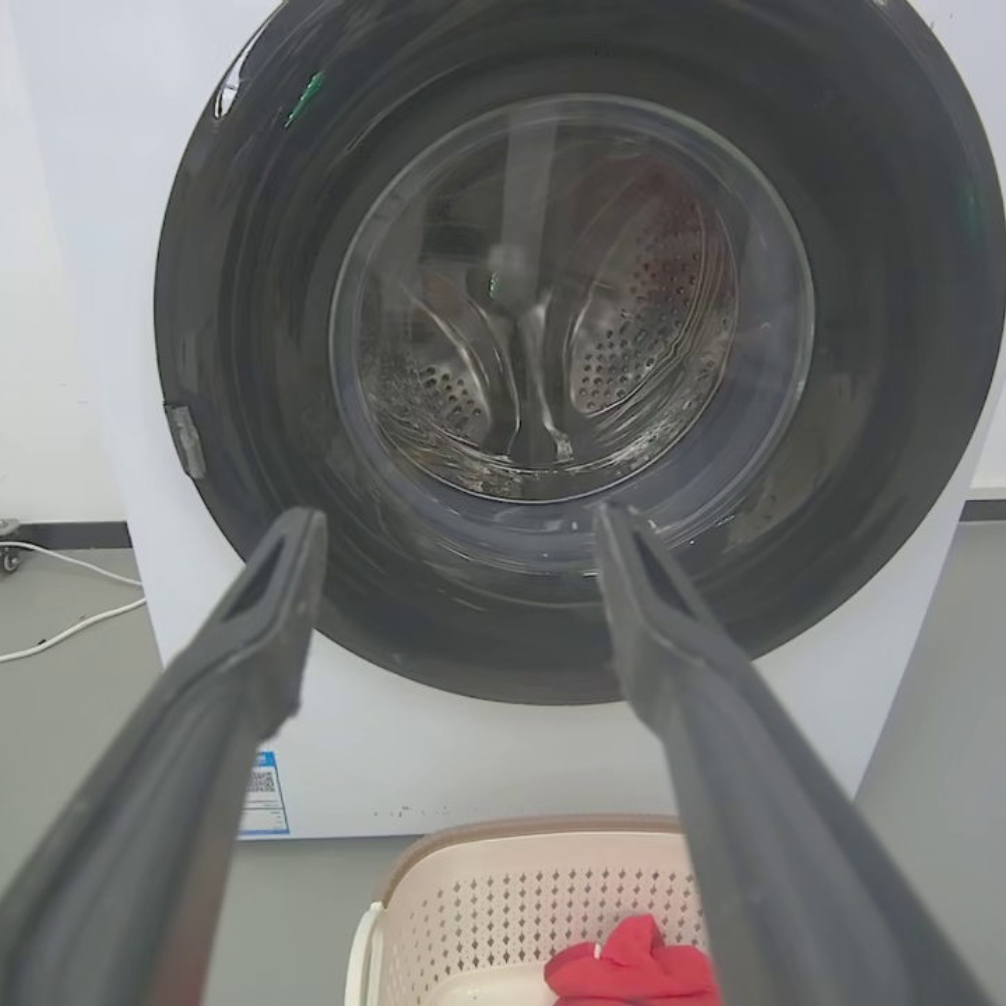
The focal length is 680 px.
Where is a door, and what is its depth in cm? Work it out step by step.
Position in the image: (886, 281)
Edge pixels: (157, 352), (996, 352)
Span in pixels = 996 - 157 = 839 px
Actual span ≈ 49.4 cm
Depth = focal length * actual span / span in pixels = 680 * 49.4 / 839 = 40.0 cm
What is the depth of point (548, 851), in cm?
52.6
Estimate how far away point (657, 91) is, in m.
0.369
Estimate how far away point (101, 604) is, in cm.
104.0
